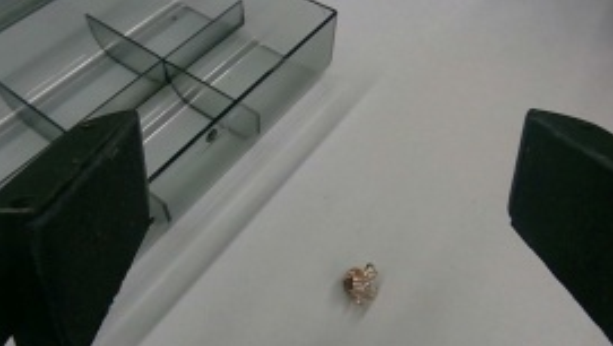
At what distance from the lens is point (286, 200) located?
227mm

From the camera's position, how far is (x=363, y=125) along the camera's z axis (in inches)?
9.99

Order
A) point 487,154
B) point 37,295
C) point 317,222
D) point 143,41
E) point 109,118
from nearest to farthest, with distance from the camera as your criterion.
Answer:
point 37,295 < point 109,118 < point 317,222 < point 487,154 < point 143,41

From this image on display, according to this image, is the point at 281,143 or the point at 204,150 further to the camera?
the point at 281,143

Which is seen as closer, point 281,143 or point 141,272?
point 141,272

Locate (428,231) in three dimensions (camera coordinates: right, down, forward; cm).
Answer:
(5.4, 2.6, 21.8)

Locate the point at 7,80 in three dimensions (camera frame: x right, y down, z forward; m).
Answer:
(-0.153, -0.048, 0.245)

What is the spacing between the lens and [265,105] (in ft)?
0.751

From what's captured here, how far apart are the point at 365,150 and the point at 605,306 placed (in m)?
0.167

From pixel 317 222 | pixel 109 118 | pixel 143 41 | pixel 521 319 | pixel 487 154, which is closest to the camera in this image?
pixel 109 118

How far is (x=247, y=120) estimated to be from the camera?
0.220 m

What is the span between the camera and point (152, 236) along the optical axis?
8.48 inches

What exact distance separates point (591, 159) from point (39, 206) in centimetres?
8.7

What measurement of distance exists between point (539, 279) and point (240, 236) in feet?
0.417

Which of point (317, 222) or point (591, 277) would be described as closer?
point (591, 277)

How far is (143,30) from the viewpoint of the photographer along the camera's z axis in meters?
0.291

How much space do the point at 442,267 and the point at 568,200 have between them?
0.125m

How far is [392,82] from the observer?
10.72 inches

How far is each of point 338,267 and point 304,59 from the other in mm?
99

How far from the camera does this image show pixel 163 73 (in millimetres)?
252

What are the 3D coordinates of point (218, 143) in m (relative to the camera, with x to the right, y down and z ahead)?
(-0.037, -0.013, 0.208)

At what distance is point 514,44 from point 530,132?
221 millimetres

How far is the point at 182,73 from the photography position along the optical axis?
243 mm
